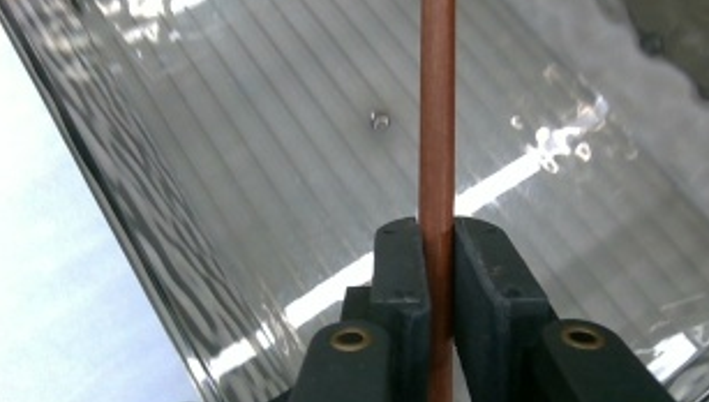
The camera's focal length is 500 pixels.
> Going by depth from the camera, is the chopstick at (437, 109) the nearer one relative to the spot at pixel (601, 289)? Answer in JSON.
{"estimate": true}
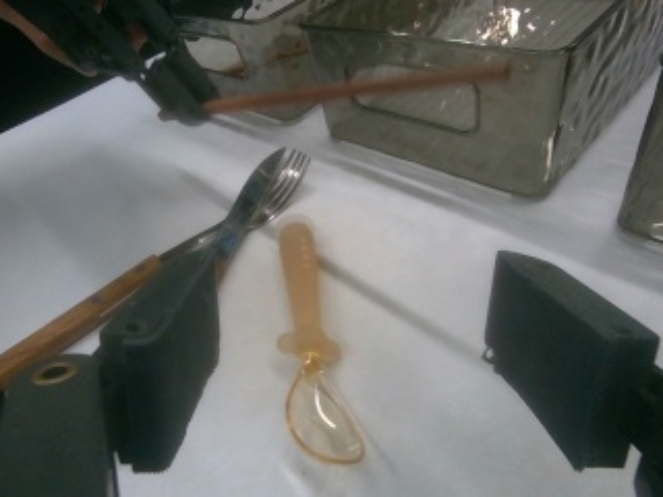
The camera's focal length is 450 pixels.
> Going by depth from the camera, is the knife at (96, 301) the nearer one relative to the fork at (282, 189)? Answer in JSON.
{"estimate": true}
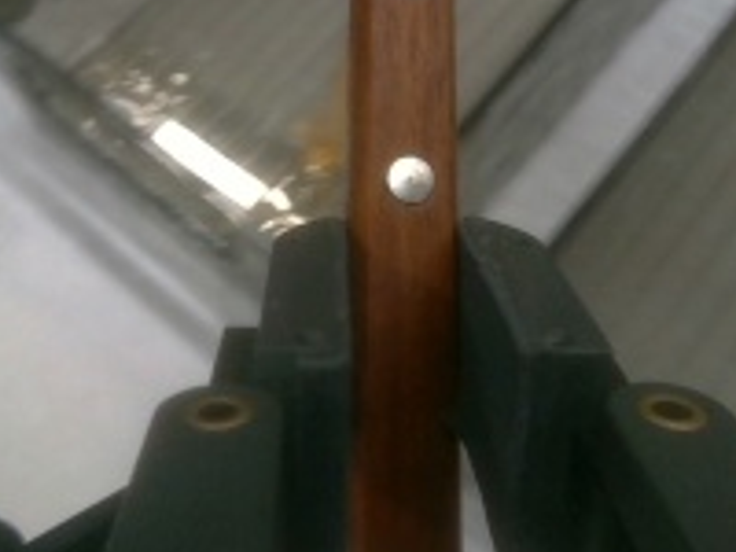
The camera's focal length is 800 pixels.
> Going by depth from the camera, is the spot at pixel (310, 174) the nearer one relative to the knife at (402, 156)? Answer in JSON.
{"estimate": false}
